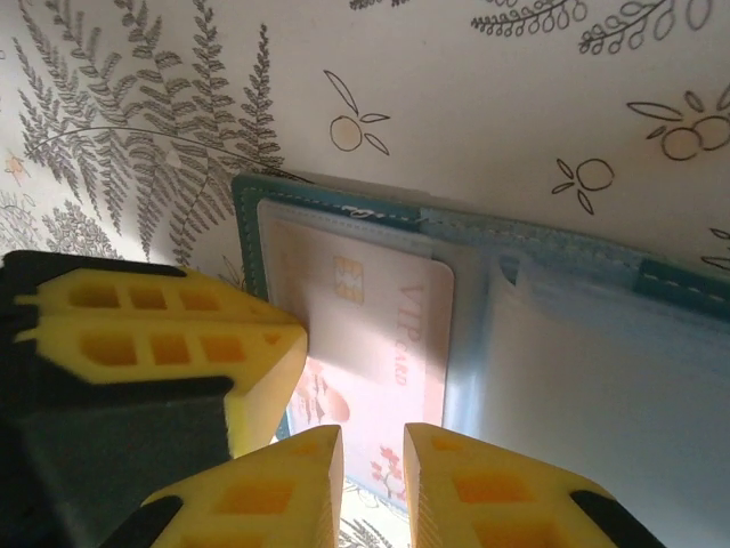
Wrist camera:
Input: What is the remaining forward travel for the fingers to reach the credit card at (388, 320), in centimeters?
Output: 2.5 cm
